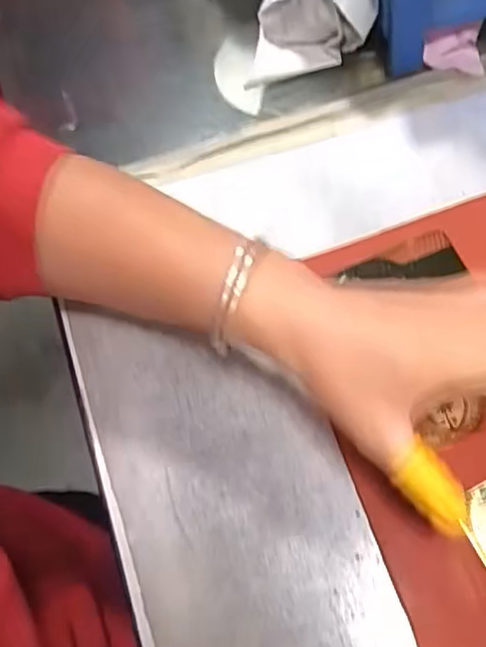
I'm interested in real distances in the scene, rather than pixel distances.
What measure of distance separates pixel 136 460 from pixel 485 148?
29.5 centimetres

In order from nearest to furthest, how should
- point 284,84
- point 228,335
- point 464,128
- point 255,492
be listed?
1. point 228,335
2. point 255,492
3. point 464,128
4. point 284,84

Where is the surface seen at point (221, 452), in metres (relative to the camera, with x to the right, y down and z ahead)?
(-0.010, 0.072, 0.339)

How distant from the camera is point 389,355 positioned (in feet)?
0.80

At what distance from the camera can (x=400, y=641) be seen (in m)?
0.28

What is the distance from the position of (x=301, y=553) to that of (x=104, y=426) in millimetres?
130

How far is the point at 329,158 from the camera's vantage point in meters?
0.41

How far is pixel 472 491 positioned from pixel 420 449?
81mm

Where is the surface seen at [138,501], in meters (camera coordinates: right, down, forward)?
(-0.053, 0.096, 0.333)

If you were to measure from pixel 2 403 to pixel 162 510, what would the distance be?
1.05 metres

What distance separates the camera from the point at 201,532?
32.0 centimetres

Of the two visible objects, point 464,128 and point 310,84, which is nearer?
point 464,128

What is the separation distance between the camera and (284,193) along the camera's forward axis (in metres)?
0.41

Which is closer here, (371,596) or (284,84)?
(371,596)

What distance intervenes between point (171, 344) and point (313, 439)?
0.10 metres

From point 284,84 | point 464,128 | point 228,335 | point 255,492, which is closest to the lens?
point 228,335

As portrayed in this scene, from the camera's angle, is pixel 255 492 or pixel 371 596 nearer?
pixel 371 596

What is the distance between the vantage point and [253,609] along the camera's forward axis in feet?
0.98

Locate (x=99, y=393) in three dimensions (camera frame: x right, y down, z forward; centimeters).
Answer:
(-7.8, 4.1, 36.5)

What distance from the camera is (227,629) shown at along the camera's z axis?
0.30 meters

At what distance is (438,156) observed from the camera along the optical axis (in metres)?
0.40

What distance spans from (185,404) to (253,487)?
6.3 cm

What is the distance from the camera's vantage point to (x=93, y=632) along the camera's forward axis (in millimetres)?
370
